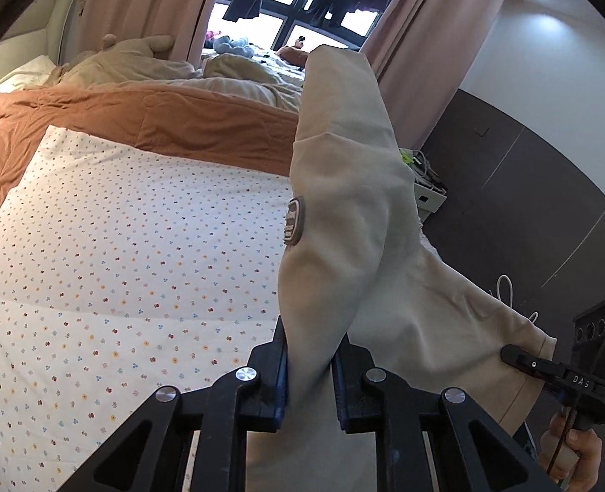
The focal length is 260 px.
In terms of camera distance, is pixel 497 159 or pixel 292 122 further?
pixel 497 159

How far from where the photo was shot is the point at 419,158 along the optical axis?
1.533m

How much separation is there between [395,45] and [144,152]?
1.393m

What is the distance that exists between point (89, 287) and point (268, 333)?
284mm

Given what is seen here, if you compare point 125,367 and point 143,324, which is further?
point 143,324

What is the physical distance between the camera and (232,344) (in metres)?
0.324

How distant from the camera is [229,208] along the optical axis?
53.4cm

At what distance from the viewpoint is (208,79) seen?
0.669 m

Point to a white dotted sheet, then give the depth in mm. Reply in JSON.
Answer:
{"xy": [118, 267], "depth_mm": 330}

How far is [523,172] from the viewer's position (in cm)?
102.5

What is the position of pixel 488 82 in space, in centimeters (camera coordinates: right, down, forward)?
(126.0, -114.2, 117.4)

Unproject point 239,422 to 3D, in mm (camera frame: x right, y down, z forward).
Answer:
(-18, 49, 58)

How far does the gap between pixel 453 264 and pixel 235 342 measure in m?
1.504

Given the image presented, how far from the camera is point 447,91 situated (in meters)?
1.364

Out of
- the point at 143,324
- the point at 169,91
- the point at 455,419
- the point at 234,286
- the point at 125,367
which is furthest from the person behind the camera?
the point at 169,91

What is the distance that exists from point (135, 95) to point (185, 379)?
73.0 centimetres

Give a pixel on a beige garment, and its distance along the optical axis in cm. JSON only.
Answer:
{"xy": [352, 233], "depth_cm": 10.3}

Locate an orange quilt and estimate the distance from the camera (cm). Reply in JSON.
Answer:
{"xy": [139, 113], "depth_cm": 53.9}

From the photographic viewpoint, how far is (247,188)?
2.017ft

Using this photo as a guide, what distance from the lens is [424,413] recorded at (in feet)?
0.195
